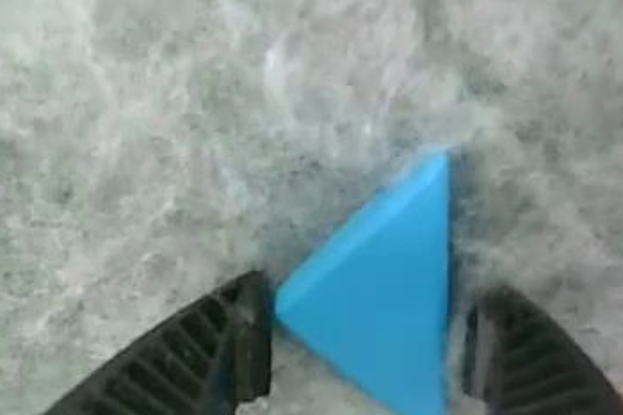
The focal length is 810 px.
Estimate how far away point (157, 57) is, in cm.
11.0
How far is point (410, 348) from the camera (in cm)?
11.7
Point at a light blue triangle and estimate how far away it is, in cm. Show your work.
Pixel: (381, 280)
Edges: (279, 290), (451, 297)
Size in the image = √((451 - 279)² + (297 - 290)²) = 172 px
Physical size ≈ 2.5 cm
Depth = focal length · physical size / size in the image = 810 · 2.5 / 172 = 11.8 cm
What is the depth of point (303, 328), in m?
0.117
